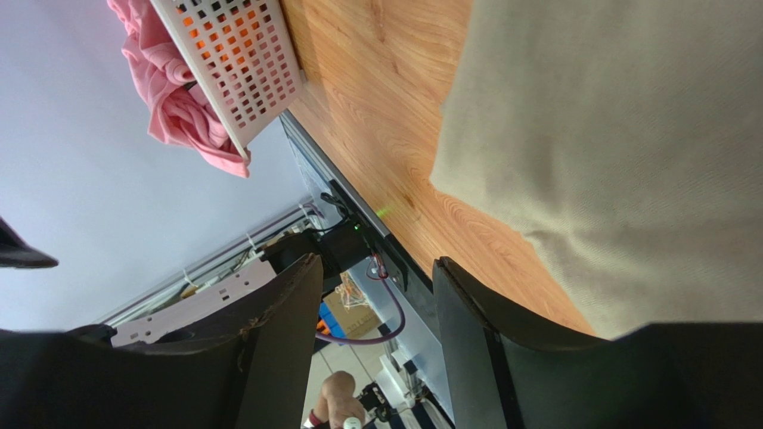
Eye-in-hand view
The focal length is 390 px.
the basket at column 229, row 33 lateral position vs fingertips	Left: 13.2 centimetres
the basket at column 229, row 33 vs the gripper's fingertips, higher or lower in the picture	Higher
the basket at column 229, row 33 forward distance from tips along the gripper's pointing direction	26.0 centimetres
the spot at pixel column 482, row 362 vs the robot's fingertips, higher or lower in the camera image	Lower
